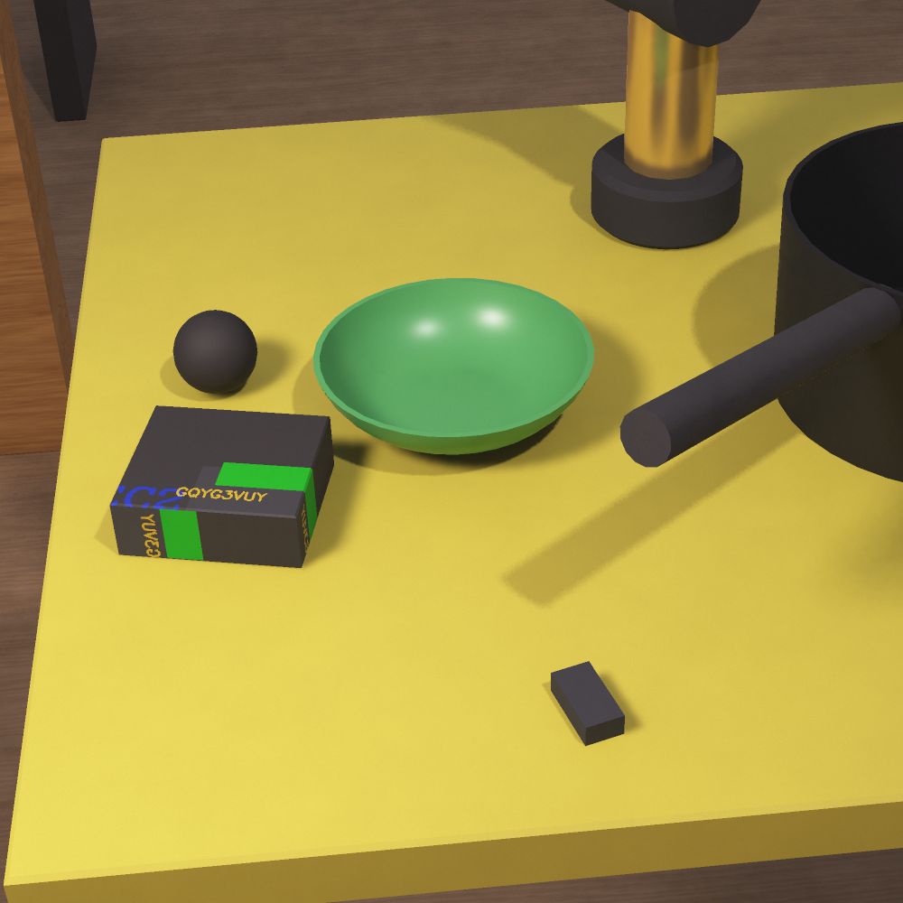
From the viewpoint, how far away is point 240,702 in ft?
2.251

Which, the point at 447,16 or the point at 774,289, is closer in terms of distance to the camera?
the point at 774,289

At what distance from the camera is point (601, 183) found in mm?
941

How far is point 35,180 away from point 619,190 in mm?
1407

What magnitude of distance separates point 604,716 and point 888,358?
8.15 inches

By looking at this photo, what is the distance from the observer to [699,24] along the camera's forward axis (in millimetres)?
867

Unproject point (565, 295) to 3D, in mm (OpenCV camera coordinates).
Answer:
(59, -80, 910)

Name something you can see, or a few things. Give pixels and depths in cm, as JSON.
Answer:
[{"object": "bowl", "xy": [453, 364], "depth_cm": 85.7}, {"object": "ball", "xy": [215, 351], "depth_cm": 82.3}]

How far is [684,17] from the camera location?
85.9 cm

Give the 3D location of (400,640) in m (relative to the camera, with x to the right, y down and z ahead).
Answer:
(-0.020, 0.076, 0.711)

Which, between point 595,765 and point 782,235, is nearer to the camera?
point 595,765

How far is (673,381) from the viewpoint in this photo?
84.7 cm

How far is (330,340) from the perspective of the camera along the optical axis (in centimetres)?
83.1

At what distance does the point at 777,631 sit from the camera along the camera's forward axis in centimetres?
70.9

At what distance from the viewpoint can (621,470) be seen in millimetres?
795

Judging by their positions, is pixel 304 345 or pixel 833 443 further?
pixel 304 345

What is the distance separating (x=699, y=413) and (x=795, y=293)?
17.7 centimetres

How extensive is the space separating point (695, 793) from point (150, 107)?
8.834 feet
